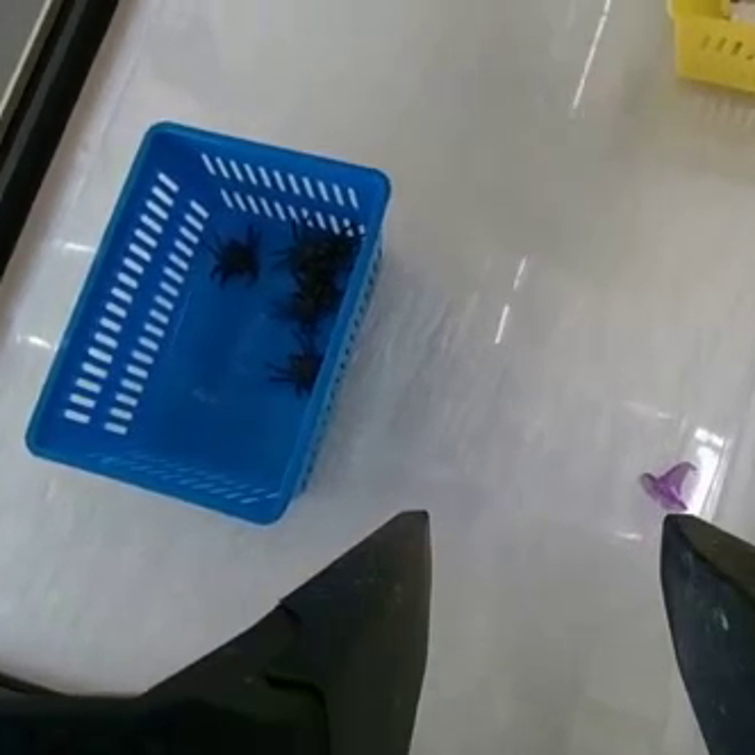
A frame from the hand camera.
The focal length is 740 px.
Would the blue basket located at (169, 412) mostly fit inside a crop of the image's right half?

no

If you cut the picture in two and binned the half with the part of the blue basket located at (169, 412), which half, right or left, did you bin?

left

